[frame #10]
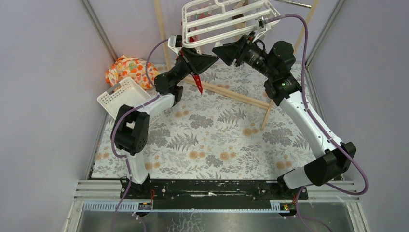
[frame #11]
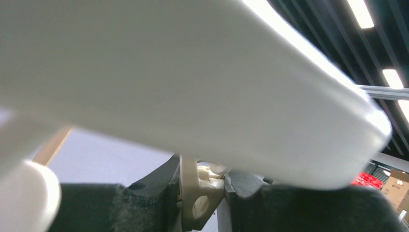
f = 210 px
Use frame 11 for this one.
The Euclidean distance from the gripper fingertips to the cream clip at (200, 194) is 0.074 meters.
